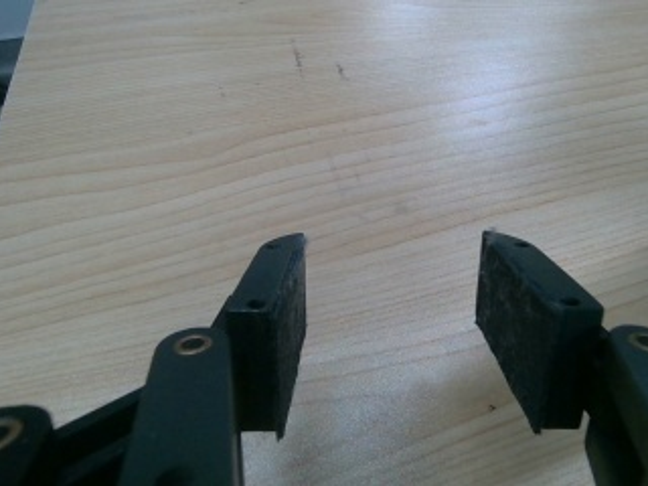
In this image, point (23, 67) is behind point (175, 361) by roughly 182 millimeters.
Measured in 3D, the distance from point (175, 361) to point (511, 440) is 103 millimeters.
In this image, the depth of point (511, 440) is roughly 123 millimeters.
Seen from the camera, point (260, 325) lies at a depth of 74 millimeters.
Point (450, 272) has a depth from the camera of 158 millimeters.
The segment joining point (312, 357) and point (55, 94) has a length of 198 millimeters.
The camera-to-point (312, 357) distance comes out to 141 millimeters.
